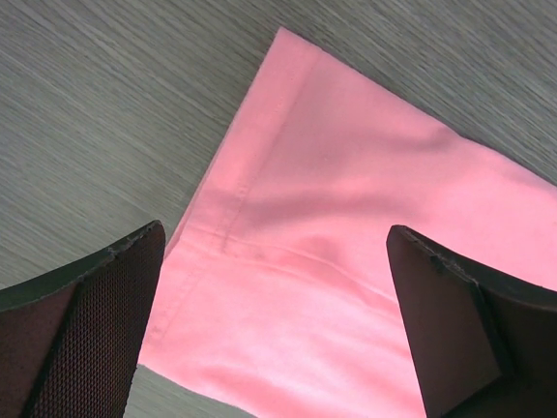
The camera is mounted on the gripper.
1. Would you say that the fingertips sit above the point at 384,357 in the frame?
Yes.
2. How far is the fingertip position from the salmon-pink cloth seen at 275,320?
Approximately 99 mm.
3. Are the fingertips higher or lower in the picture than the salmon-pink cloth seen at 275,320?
Higher.
